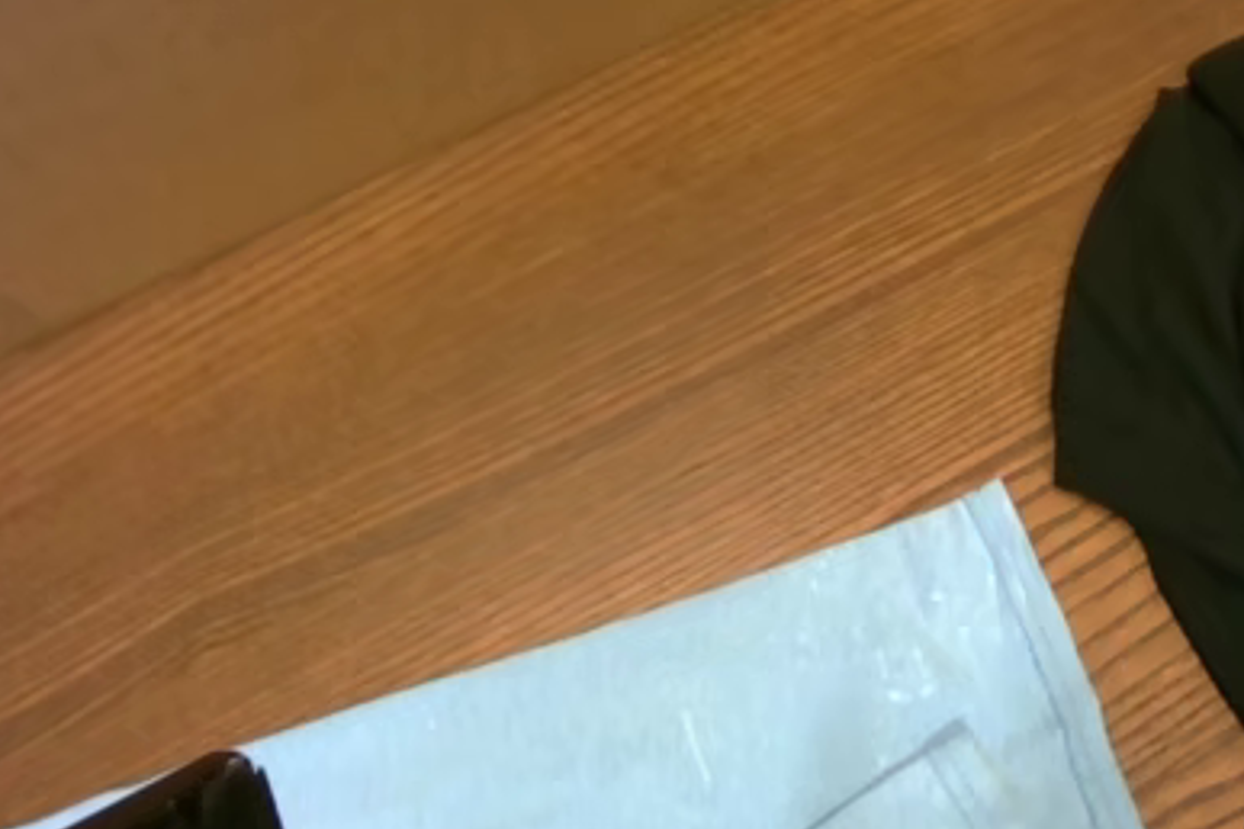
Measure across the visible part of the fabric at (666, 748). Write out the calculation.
True size ≈ 29.1 cm
Edges: (245, 748), (1107, 748)
Size in the image = 1107 - 245 = 862 px
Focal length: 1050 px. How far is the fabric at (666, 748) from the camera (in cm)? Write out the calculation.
Depth = focal length · true size / size in the image = 1050 · 29.1 / 862 = 35.4 cm
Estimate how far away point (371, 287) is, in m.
0.44
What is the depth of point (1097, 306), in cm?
39.2
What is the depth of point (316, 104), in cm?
42.5
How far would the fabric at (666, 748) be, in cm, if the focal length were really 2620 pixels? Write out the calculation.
Depth = focal length · true size / size in the image = 2620 · 29.1 / 862 = 88.4 cm
